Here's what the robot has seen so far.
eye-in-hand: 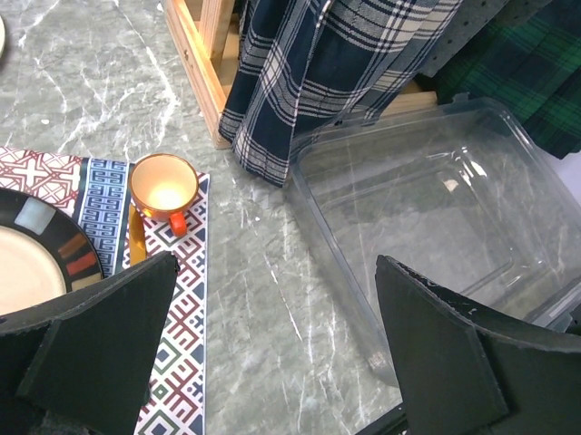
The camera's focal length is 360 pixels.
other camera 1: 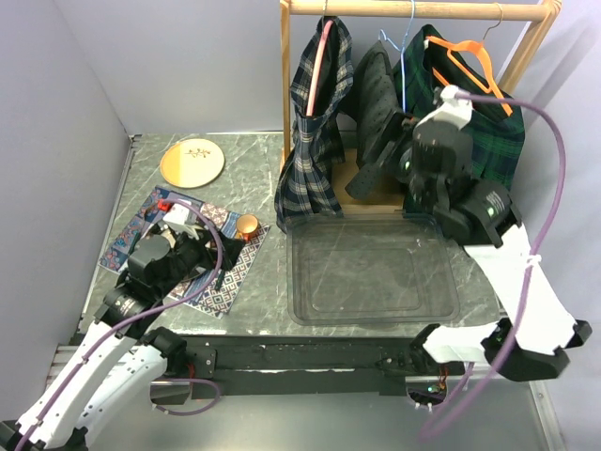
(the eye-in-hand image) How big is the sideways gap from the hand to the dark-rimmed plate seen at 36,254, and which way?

22.4cm to the left

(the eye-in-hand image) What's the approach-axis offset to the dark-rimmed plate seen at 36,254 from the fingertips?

9.4cm

